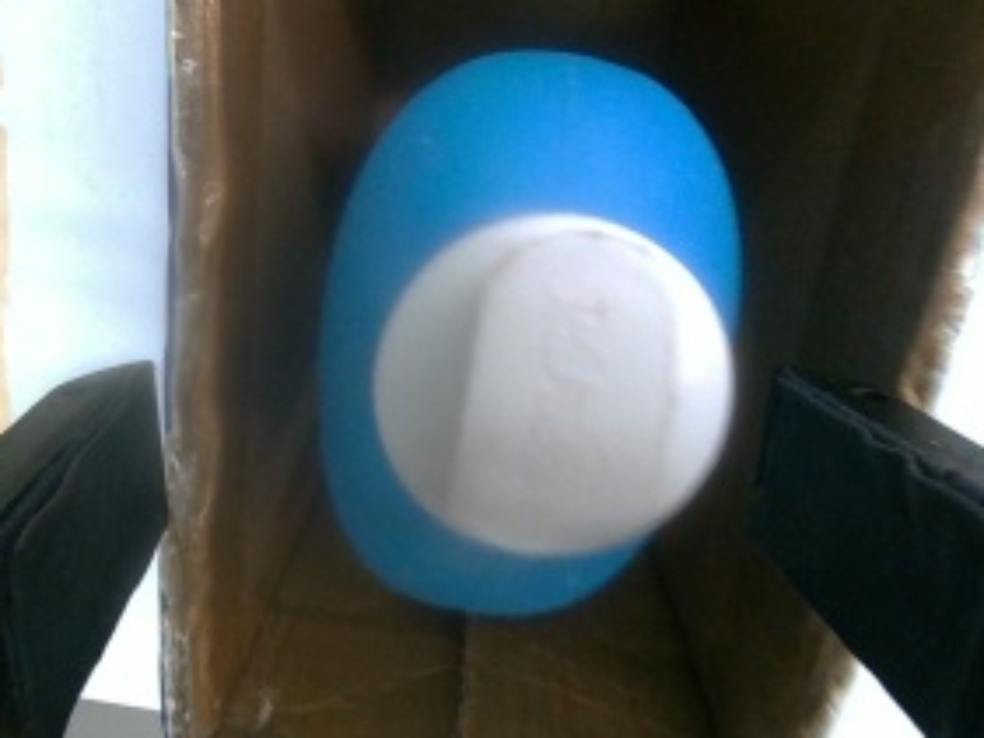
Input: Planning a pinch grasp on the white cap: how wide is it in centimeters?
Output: Approx. 4.1 cm.
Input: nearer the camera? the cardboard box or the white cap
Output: The white cap.
